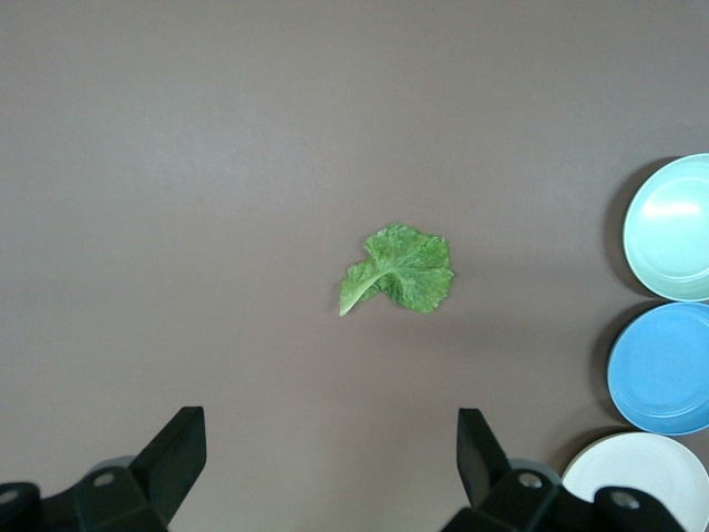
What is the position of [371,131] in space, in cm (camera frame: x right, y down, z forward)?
(1.8, -18.9, 58.0)

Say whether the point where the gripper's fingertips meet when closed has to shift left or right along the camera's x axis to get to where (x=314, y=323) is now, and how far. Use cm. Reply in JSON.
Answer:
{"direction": "left", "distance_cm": 5.3}

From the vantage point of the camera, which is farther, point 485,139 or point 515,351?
point 515,351

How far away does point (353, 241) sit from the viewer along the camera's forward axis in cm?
60.3

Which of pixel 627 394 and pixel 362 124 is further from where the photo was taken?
pixel 627 394

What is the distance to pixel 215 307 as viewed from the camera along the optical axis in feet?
2.027

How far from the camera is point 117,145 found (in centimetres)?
58.5

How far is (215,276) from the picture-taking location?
61.1cm

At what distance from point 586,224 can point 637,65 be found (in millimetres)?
216

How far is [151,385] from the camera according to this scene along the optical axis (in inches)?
25.05

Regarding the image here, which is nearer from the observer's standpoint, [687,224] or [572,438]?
[687,224]

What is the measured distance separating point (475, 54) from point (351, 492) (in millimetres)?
657

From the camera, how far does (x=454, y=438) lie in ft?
2.118

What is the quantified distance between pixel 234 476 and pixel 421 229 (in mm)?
469

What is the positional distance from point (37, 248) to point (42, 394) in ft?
0.720

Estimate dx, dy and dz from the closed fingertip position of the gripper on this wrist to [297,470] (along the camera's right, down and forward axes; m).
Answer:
(-0.082, 0.244, 0.491)

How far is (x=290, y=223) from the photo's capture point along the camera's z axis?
59.9cm

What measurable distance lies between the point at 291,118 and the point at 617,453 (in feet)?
2.236

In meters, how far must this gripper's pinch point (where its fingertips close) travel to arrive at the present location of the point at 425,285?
0.441

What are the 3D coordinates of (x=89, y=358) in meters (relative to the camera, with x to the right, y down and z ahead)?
(-0.398, 0.130, 0.631)

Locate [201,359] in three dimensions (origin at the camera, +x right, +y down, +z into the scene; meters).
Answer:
(-0.231, 0.131, 0.630)

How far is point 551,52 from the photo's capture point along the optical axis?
1.850 ft

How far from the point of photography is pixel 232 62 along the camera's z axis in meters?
0.568

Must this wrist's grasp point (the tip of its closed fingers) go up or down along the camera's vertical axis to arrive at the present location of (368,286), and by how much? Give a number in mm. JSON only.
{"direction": "up", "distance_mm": 41}

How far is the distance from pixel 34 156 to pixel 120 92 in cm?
15.1
